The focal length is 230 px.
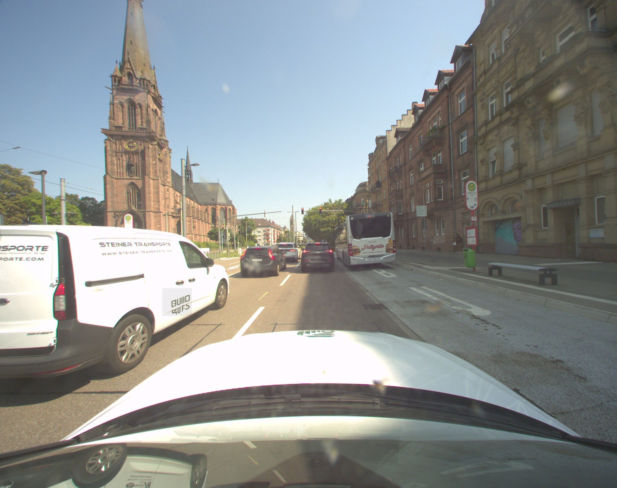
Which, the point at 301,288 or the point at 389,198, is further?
the point at 389,198

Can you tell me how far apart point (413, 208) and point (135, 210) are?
6989 cm

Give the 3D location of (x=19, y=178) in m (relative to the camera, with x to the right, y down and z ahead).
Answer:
(-59.42, -12.80, 46.79)

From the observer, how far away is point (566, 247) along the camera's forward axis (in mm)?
12504

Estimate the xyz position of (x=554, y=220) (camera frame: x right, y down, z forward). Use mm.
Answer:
(13111, -1182, 12546)

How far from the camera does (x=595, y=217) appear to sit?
11.0 metres

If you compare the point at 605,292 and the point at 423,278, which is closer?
the point at 605,292

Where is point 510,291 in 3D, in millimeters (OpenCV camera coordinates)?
(4814, 1176, 5625)

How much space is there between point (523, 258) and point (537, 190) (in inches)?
159

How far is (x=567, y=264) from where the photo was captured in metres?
9.97

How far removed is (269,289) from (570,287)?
26.7ft

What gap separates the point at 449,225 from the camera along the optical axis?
22437 mm

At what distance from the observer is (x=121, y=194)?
62.0 metres

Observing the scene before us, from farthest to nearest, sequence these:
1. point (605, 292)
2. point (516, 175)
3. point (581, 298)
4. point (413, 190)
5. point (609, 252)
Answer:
point (413, 190) > point (516, 175) > point (609, 252) > point (605, 292) > point (581, 298)

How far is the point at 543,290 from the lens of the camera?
535 cm

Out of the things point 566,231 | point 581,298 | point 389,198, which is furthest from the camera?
point 389,198

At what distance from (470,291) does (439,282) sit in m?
1.59

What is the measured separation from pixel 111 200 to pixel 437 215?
75463 mm

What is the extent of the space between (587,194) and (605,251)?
2.75 m

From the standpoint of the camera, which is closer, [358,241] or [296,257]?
[358,241]

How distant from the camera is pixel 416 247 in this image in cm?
3047

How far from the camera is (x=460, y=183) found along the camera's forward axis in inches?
826

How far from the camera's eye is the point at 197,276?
453 centimetres
